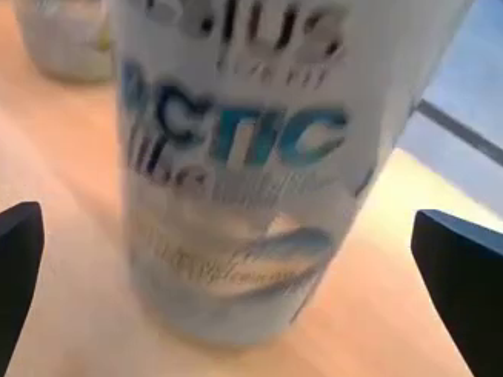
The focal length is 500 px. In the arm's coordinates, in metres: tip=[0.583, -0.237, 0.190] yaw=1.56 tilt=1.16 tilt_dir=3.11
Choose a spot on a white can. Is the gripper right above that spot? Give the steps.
White can: pixel (260, 96)
Spot straight below the gripper: (222, 315)
Gap right in the image: about -0.003 m
Gap up in the image: about -0.008 m (measured parallel to the ground, though from here the point appears above the landing spot)
Image right, in the arm's axes = (cos(yaw), sin(yaw)) = (cos(1.56), sin(1.56)) = (0.011, 1.000)
Image up, in the arm's axes = (-sin(yaw), cos(yaw)) = (-1.000, 0.011)
Move = gap right * image right + gap up * image up = -0.003 * (0.011, 1.000) + (-0.008) * (-1.000, 0.011) = (0.008, -0.003) m
Goal = tip + move = (0.583, -0.237) + (0.008, -0.003) = (0.591, -0.240) m
Distance to move = sqrt(0.008^2 + (-0.003)^2) = 0.009 m
Lined up (within 0.02 m)? 0.009 < 0.02, so yes
